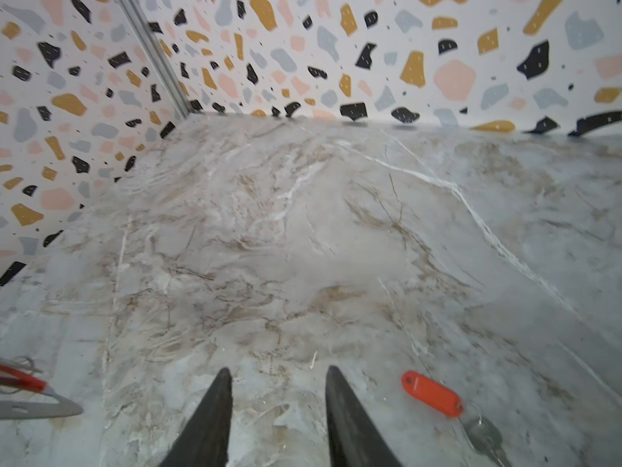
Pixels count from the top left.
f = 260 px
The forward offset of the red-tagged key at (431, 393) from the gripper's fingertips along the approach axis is 3.4 in.
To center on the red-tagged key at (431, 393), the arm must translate right.
